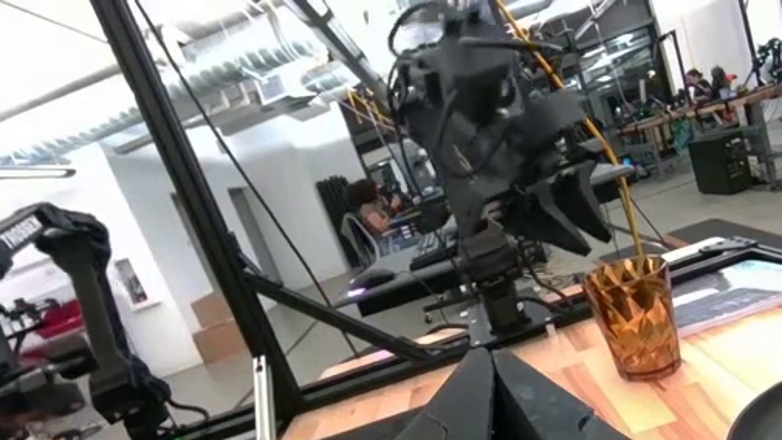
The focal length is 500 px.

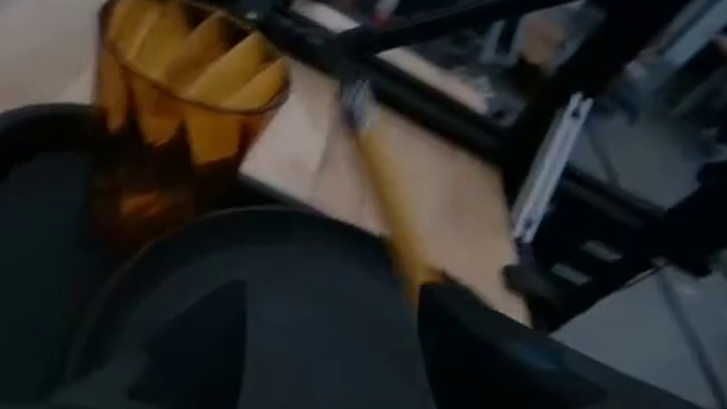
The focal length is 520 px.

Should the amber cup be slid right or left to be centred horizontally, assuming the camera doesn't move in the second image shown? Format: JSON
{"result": "right"}
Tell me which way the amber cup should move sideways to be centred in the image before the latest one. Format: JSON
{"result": "left"}
